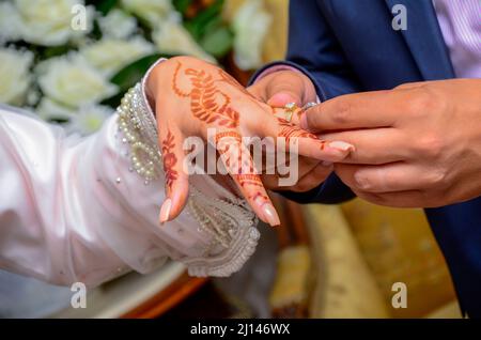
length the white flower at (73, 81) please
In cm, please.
around 8.5 centimeters

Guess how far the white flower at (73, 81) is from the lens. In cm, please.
around 96.9 centimeters

